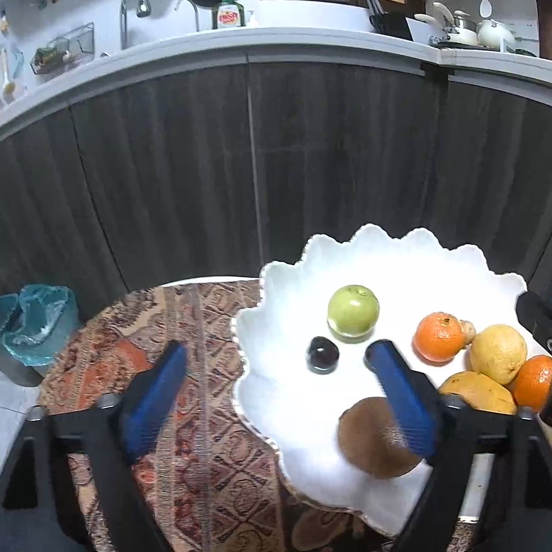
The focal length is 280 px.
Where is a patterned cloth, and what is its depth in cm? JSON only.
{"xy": [174, 324], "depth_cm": 27.8}
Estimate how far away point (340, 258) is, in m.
0.278
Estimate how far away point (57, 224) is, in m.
0.564
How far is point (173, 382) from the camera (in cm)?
9.3
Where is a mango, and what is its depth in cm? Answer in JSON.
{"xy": [477, 392], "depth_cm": 15.6}
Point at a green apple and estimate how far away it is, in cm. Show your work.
Pixel: (353, 311)
Edge pixels: (344, 338), (361, 285)
Apparent span = sqrt((361 - 344)^2 + (338 - 285)^2) = 56 px
Actual span ≈ 4.8 cm
Depth = focal length * actual span / apparent span = 280 * 4.8 / 56 = 24.0 cm
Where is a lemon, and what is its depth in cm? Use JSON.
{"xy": [498, 353], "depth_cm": 16.7}
